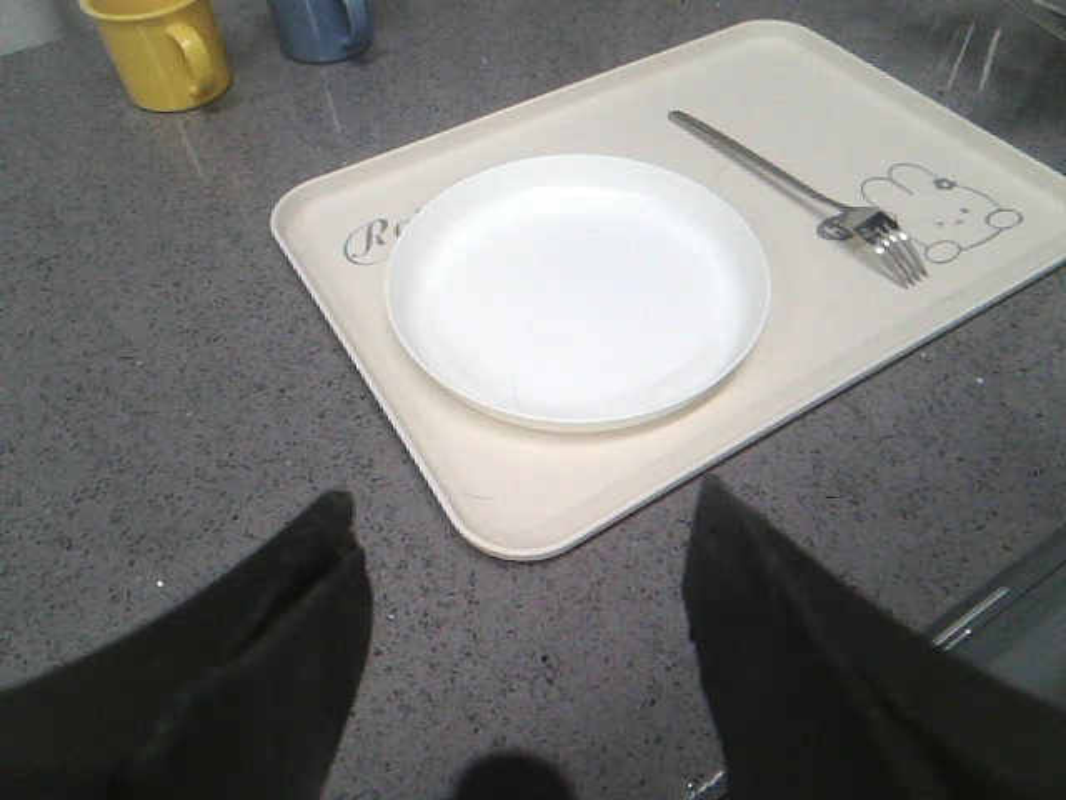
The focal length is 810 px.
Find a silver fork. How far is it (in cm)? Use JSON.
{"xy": [875, 225], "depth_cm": 42.2}
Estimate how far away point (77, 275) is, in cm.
42.9
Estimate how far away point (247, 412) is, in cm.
36.6
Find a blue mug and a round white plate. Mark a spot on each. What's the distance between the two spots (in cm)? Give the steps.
Blue mug: at (320, 32), depth: about 53.9 cm
Round white plate: at (578, 292), depth: about 40.4 cm
Difference across the image: about 24.4 cm
Depth difference = 53.9 - 40.4 = 13.5 cm
Straight-line distance = sqrt(difference across the image^2 + depth difference^2) = sqrt(24.4^2 + 13.5^2) = 27.9 cm
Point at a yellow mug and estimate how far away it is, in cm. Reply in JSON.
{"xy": [164, 42], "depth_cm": 48.6}
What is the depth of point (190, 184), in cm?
47.6
